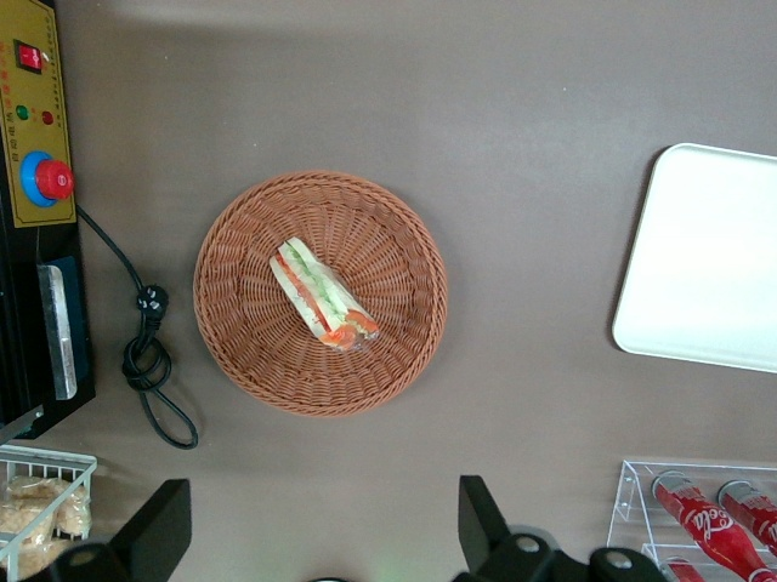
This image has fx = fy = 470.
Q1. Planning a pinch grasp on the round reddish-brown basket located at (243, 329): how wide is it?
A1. 29.2 centimetres

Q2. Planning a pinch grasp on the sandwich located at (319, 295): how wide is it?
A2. 5.5 centimetres

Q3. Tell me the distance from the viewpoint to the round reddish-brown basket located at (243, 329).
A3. 58.9 centimetres

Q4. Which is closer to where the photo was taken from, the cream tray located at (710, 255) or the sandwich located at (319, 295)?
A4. the sandwich

